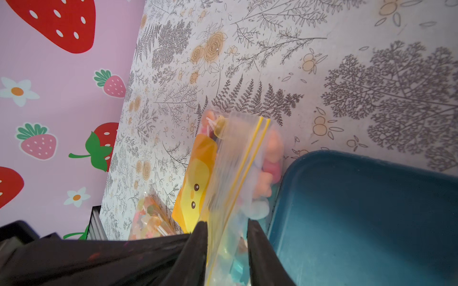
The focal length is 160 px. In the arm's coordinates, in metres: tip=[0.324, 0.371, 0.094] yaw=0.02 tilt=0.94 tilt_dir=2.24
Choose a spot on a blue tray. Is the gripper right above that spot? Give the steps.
Blue tray: at (365, 225)
Spot straight below the gripper: (276, 213)
Gap right in the picture ≈ 0.062 m
Gap up in the picture ≈ -0.001 m
Picture right, in the arm's axes = (cos(yaw), sin(yaw)) = (cos(0.02), sin(0.02)) = (1.000, 0.020)
Picture up, in the arm's axes = (-sin(yaw), cos(yaw)) = (-0.020, 1.000)
Move = gap right × picture right + gap up × picture up = 0.062 × (1.000, 0.020) + (-0.001) × (-0.020, 1.000) = (0.062, 0.000) m
Goal = tip + move = (0.324, 0.371) + (0.062, 0.000) = (0.386, 0.371) m
Length of the move = √(0.062² + 0.000²) = 0.062 m
Lined up (within 0.02 m)? 0.062 ≥ 0.02, so no
